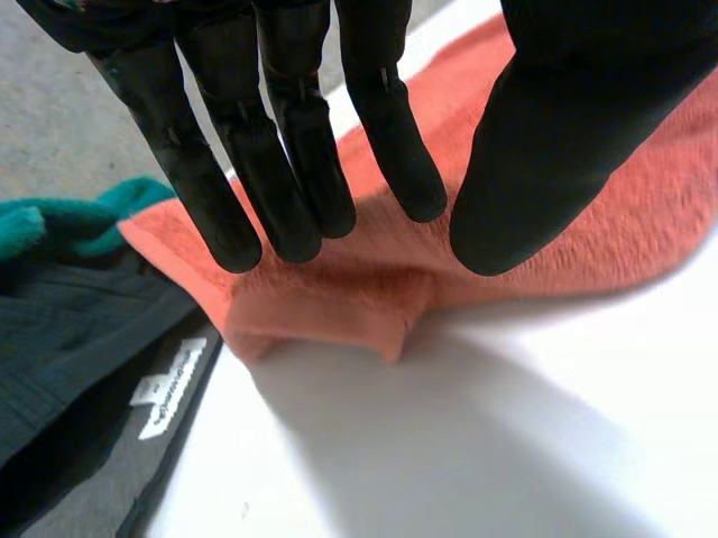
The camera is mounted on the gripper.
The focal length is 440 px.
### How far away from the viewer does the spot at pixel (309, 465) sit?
6.9in

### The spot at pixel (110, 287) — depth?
12.1in

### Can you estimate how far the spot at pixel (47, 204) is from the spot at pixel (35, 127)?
13.6in

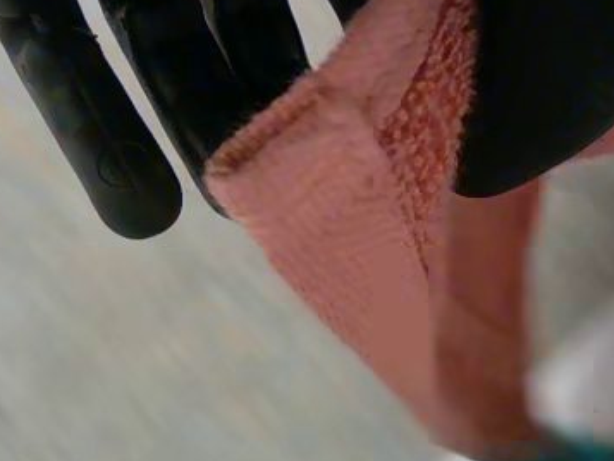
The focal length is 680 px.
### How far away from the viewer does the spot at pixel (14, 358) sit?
20.7in

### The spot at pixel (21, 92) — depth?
21.1in

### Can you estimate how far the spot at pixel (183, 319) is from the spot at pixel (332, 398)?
5.4in

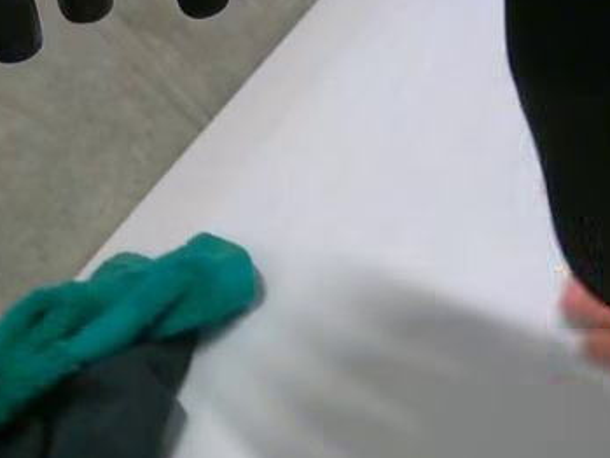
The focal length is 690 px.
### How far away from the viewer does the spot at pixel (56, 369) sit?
12.0in

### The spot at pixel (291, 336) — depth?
11.9in

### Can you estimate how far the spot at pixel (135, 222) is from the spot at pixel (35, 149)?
4.4in

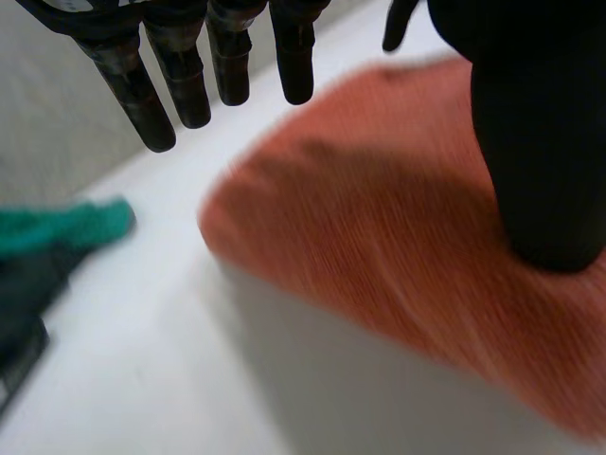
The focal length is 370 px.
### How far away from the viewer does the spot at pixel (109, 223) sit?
13.5in

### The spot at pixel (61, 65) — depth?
21.7in

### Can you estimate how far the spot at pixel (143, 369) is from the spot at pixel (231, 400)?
2.5in

